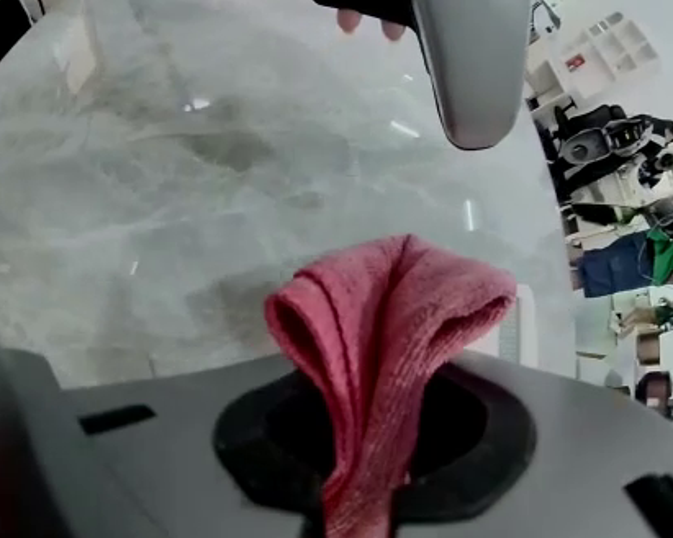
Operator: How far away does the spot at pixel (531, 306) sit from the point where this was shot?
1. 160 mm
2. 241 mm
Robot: 1. 160 mm
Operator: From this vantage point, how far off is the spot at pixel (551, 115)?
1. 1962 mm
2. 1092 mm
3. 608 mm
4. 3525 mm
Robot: 1. 1962 mm
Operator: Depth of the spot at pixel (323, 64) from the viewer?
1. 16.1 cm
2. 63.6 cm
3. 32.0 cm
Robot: 1. 16.1 cm
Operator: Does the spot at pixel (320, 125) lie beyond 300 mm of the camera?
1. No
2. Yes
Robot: 1. No
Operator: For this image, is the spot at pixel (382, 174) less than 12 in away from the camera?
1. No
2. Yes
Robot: 2. Yes
